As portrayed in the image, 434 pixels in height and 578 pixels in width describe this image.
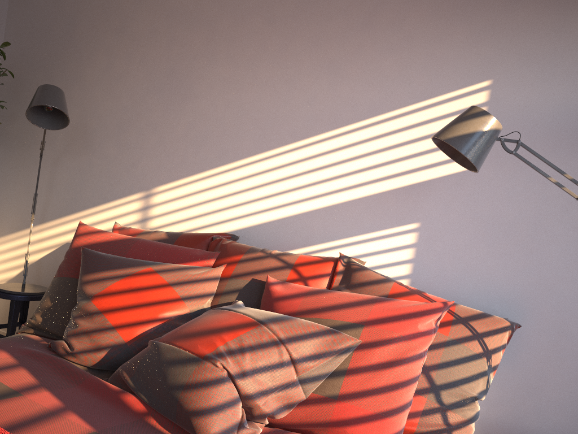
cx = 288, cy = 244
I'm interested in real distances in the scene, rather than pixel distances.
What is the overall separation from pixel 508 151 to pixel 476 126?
15cm

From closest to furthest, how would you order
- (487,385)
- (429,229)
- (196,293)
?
(487,385)
(196,293)
(429,229)

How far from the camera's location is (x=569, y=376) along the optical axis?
1.97 metres

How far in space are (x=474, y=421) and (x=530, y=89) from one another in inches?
52.7

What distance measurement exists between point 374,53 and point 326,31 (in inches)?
11.3

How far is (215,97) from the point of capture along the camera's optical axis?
8.96 ft

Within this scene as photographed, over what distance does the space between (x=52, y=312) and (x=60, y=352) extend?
1.25ft

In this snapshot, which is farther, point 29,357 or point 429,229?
point 429,229

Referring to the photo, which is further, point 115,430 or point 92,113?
point 92,113

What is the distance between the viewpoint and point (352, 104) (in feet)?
7.84

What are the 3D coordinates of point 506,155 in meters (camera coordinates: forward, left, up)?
(2.09, -0.91, 0.37)

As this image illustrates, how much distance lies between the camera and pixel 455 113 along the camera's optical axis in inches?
86.0

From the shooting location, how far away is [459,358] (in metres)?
1.80

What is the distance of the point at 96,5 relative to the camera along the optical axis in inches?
124

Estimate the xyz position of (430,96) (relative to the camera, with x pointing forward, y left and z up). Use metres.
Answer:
(2.23, -0.63, 0.66)

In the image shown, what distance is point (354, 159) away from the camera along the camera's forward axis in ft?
7.80

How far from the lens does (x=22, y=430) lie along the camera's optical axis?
3.96 feet

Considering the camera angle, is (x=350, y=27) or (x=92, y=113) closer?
(x=350, y=27)

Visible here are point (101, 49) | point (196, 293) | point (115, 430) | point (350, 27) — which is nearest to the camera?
point (115, 430)

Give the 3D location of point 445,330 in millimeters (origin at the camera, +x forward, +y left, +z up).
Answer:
(1851, -578, -319)

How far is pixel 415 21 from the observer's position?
2.27m

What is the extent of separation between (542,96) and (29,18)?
3267 mm

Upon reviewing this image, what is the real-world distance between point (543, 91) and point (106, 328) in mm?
1952
